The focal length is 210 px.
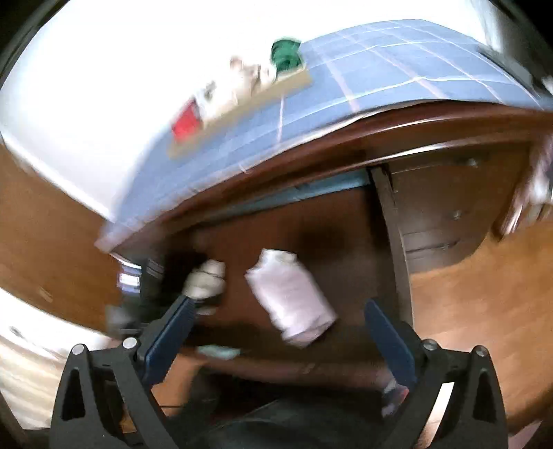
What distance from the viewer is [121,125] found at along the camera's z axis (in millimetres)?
524

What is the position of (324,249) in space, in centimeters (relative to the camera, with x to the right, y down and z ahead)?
(7.1, 1.9, 31.4)

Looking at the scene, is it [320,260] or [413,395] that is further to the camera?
[320,260]

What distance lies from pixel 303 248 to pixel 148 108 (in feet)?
2.152

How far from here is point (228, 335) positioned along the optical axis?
0.333 m

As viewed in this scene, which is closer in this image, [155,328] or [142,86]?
[155,328]

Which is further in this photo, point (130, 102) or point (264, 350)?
point (130, 102)

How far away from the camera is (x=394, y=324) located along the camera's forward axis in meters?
0.077

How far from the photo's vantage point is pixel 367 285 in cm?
26.3

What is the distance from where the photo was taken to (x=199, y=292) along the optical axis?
1.249 ft

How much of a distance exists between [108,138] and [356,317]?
91.9cm

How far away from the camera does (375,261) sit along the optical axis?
0.881 ft

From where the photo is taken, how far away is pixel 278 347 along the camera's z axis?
0.285 meters

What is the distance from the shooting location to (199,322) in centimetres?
37.5

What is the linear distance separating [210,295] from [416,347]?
14.59 inches

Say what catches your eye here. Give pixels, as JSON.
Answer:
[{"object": "table", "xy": [363, 86]}]

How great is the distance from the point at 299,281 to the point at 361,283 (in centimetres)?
8.8

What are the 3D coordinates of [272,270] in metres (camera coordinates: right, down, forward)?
(-0.008, 0.051, 0.311)
